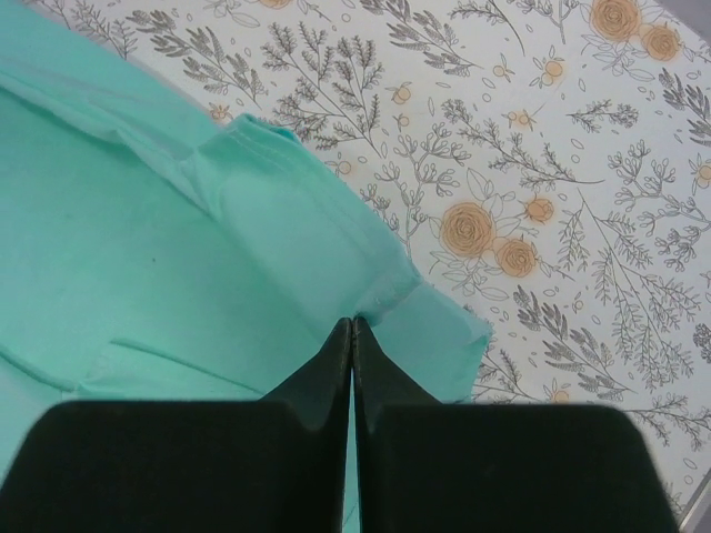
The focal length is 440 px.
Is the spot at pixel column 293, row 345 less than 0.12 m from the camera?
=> no
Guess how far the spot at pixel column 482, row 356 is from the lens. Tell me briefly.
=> 0.30 m, roughly.
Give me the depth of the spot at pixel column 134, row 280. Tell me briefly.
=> About 0.29 m.
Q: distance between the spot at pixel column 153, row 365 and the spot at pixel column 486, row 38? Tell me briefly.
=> About 0.33 m apart.
